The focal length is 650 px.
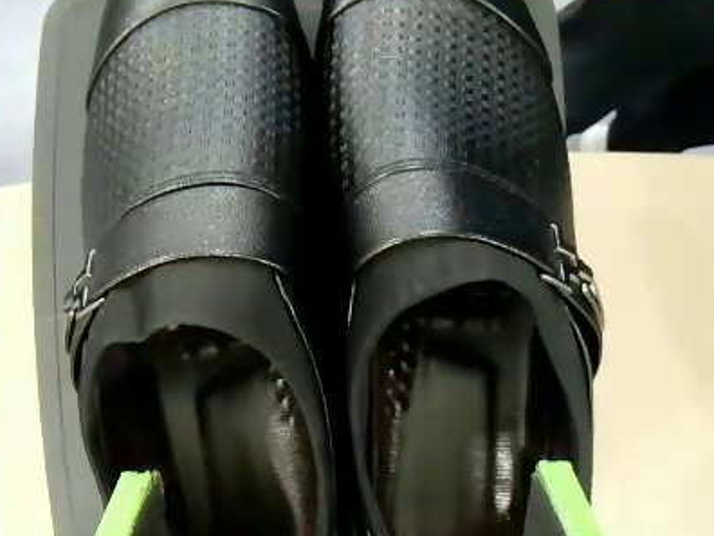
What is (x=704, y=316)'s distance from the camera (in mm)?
338

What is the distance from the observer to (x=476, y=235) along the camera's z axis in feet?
0.487

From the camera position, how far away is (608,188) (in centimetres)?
35.6

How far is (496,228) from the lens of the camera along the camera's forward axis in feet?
0.495

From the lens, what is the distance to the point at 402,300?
14.6 cm

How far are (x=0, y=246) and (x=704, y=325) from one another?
1.336 feet

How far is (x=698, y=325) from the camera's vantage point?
1.103 ft

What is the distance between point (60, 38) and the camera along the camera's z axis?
0.248 metres

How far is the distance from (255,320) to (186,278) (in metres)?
0.019

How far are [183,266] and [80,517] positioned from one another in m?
0.147

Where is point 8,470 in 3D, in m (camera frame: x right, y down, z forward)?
(-0.189, 0.107, 0.307)

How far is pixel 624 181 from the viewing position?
35.8 centimetres

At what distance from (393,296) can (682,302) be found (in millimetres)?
262

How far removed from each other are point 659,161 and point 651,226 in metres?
0.044

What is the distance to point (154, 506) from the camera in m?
0.123

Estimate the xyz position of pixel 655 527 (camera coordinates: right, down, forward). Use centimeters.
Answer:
(16.1, 13.7, 30.6)

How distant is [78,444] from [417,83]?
0.602 feet

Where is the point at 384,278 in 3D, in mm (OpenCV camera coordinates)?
(6, 2, 149)
